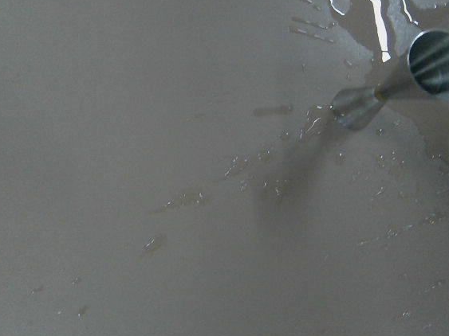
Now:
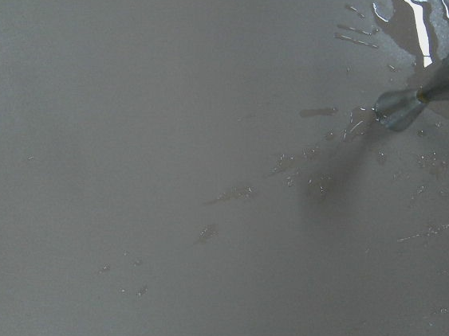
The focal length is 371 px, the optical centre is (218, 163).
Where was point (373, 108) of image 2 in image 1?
[330, 106]
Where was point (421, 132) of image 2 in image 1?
[379, 131]
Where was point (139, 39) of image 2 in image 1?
[76, 30]
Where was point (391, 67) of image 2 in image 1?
[349, 63]
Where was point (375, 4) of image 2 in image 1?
out of view
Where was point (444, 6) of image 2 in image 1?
[402, 0]
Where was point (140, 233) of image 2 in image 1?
[79, 247]
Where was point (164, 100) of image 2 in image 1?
[105, 98]
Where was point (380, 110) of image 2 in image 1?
[337, 108]
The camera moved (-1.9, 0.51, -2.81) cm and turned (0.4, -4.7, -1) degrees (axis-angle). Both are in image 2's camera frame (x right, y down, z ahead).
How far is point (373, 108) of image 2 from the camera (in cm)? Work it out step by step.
Same point in image 1: (330, 106)
Lens distortion: small
With the camera's turn undone = (330, 106) rotated by (-0.4, 4.7, 1) degrees = (365, 109)
Disparity in x = 365 − 373 = -8 px, too small to triangulate
Depth ≈ 36.7 cm
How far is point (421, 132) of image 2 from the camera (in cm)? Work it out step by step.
Same point in image 1: (379, 131)
Lens distortion: small
With the camera's turn undone = (379, 131) rotated by (-0.4, 4.7, 1) degrees = (417, 136)
Disparity in x = 417 − 421 = -4 px, too small to triangulate
Depth ≈ 36.5 cm
